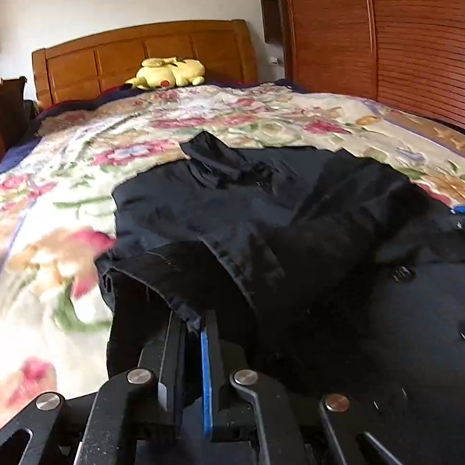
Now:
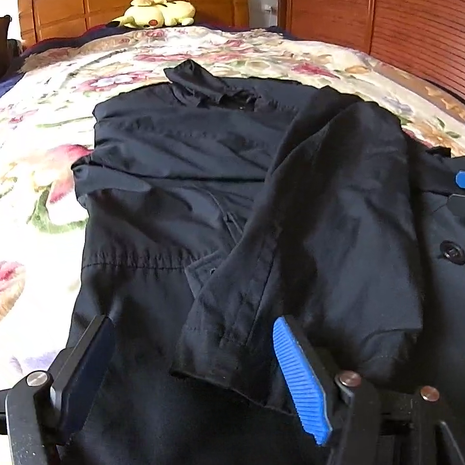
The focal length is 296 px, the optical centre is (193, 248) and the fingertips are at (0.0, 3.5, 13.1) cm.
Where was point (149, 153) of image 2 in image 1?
[171, 248]
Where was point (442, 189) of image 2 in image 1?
[461, 257]
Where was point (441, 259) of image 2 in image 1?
[458, 342]
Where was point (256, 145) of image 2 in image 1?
[277, 232]
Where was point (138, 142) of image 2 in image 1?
[159, 236]
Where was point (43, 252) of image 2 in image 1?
[72, 352]
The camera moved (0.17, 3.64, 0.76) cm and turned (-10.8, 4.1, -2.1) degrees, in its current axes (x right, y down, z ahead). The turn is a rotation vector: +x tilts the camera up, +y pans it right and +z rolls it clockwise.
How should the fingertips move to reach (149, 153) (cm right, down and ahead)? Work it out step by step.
Match in image 1: (171, 248)
Lens distortion: too large to triangulate
Depth by eye ≈ 26.9 cm
Right of the camera ≈ -4.2 cm
Down from the camera ≈ -9.0 cm
Offset = (right, down, depth) − fingertips = (-4.2, -9.0, 26.9) − (0.0, 3.5, 13.1) = (-4.2, -12.5, 13.8) cm
Would closing now pinch that exact spot? no
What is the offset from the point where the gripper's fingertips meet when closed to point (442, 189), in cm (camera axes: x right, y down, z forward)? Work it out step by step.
Match in image 1: (461, 257)
Lens distortion: too large to triangulate
Depth by eye ≈ 20.6 cm
Right of the camera ≈ 24.2 cm
Down from the camera ≈ -5.7 cm
Offset = (right, down, depth) − fingertips = (24.2, -5.7, 20.6) − (0.0, 3.5, 13.1) = (24.2, -9.2, 7.5) cm
Would closing now pinch that exact spot? no
